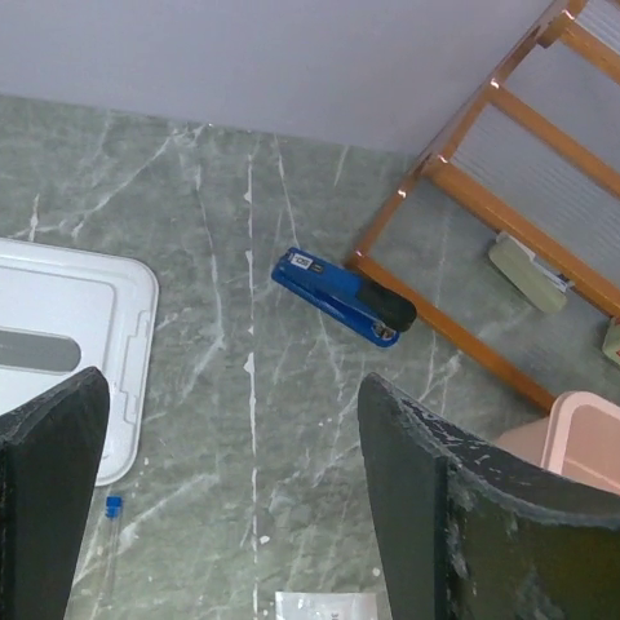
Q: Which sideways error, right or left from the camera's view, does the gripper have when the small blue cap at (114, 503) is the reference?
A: Right
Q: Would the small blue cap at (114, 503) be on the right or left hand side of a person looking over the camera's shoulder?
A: Left
